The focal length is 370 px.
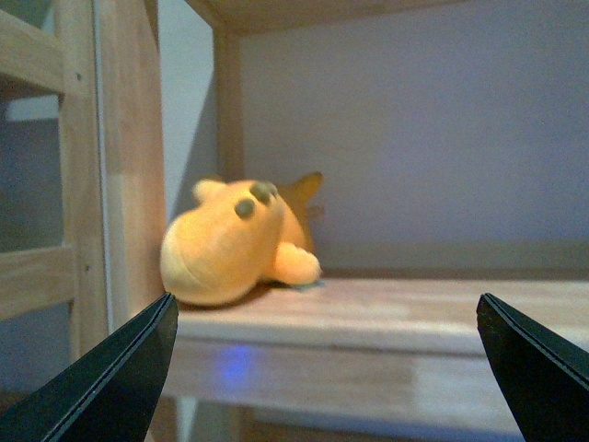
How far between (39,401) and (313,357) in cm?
22.5

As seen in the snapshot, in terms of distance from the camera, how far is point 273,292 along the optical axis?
367mm

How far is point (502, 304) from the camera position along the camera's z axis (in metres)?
0.094

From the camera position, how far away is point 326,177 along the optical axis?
1.831ft

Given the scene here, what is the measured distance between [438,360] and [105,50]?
347mm

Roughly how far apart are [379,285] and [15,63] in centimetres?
49.3

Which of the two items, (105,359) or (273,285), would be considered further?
(273,285)

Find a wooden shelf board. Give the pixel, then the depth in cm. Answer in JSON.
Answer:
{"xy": [413, 318], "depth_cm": 28.1}

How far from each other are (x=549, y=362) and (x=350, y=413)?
0.220 m

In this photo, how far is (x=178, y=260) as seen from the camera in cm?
29.7

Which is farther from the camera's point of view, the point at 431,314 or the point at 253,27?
the point at 253,27

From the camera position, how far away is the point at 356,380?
0.864 ft

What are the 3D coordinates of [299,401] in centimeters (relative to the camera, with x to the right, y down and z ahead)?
(0.4, 13.3, 27.5)

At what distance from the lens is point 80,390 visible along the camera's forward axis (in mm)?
66

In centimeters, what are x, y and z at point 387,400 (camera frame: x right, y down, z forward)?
(6.6, 12.4, 25.8)

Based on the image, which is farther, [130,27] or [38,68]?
[38,68]

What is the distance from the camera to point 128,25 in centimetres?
30.5

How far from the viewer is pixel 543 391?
0.077 metres

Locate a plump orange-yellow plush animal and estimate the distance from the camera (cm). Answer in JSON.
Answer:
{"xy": [236, 245], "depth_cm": 30.5}
